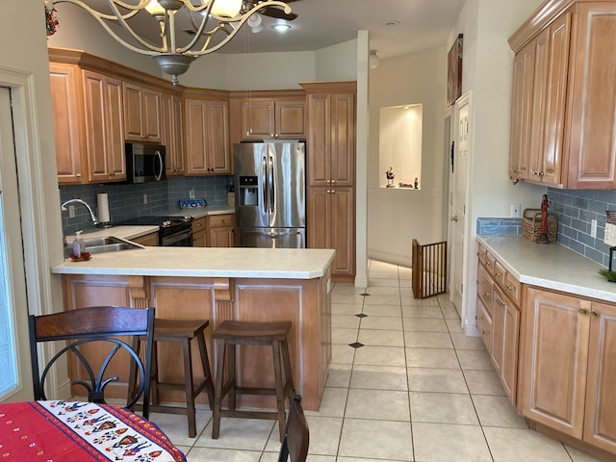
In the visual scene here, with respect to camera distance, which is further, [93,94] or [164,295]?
[93,94]

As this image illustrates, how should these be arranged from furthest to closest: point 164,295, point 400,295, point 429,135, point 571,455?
1. point 429,135
2. point 400,295
3. point 164,295
4. point 571,455

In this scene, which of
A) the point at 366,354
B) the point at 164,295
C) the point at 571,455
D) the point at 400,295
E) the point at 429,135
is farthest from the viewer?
the point at 429,135

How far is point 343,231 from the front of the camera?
19.9ft

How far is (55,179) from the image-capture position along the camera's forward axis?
3.05m

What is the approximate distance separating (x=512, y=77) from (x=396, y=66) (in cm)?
337

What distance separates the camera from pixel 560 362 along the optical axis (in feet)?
8.32

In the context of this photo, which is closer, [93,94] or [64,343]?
[64,343]

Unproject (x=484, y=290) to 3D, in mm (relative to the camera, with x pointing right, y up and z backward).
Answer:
(1353, -453, -3791)

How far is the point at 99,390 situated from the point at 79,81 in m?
3.07

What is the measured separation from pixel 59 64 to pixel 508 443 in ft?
13.8

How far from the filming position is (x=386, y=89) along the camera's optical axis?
7.26 m

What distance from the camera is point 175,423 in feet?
9.56

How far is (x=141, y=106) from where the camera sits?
5.08 m

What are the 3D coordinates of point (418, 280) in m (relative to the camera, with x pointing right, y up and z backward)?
(1.22, -0.55, -5.50)

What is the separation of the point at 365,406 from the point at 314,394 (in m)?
0.34

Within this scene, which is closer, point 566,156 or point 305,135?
point 566,156

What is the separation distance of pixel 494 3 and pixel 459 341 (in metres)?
2.74

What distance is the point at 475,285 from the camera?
420 cm

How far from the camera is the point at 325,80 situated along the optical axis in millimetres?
6344

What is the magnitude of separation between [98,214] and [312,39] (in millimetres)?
3223

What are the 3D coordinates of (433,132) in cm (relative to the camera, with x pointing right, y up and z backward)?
(171, 134, -673)

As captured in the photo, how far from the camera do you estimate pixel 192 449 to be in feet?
8.64
